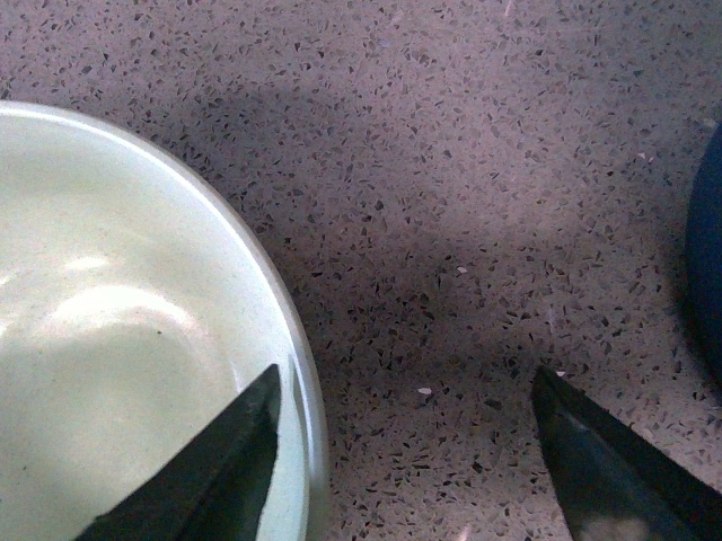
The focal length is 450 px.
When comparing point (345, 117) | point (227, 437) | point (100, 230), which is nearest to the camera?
point (227, 437)

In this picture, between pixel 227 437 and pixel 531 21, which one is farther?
pixel 531 21

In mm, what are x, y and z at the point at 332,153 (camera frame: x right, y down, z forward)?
(-9, -36, 134)

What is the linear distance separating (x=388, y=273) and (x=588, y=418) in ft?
0.208

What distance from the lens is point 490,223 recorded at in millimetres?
128

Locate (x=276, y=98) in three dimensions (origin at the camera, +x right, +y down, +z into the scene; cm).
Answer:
(-2.6, -5.5, 13.8)

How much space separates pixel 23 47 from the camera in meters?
0.148

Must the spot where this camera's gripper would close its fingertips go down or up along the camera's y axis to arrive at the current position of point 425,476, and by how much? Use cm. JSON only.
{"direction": "down", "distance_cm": 3.0}

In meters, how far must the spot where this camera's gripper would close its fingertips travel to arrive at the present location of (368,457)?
0.033

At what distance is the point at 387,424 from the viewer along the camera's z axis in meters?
0.121

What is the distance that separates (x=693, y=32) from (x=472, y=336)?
4.43 inches

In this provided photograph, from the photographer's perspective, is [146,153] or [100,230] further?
[100,230]

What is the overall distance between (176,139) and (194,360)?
0.068 meters

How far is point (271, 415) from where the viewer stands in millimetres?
87

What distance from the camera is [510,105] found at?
0.435ft

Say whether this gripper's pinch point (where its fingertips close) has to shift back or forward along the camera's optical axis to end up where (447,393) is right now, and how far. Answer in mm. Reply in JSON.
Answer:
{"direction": "forward", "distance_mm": 21}

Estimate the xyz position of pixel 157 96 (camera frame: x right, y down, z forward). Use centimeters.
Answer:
(-6.5, -5.7, 14.2)

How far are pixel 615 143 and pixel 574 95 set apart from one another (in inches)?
0.74

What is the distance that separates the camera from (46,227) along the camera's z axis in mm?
110

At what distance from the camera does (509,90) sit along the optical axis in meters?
0.134

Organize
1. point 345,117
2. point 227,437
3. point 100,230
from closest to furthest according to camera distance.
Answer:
point 227,437, point 100,230, point 345,117

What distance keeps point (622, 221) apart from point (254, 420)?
0.363 feet

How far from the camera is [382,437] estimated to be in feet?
0.395

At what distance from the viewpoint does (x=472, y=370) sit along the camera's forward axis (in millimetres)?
122

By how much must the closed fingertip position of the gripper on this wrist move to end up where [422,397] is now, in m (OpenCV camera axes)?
(0.009, 0.010, 0.021)

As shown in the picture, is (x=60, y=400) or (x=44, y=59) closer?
(x=60, y=400)

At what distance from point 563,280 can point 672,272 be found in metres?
0.030
